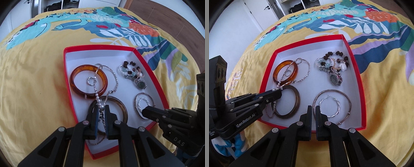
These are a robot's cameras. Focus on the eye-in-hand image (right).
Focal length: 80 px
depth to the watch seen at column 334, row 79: 5.7 inches.
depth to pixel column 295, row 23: 15.4 inches.
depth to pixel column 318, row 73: 6.7 inches.
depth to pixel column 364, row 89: 4.9 inches.
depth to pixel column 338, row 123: 4.6 inches.
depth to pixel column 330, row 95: 5.6 inches.
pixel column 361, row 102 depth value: 3.9 inches.
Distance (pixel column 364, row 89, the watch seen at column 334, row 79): 2.5 inches.
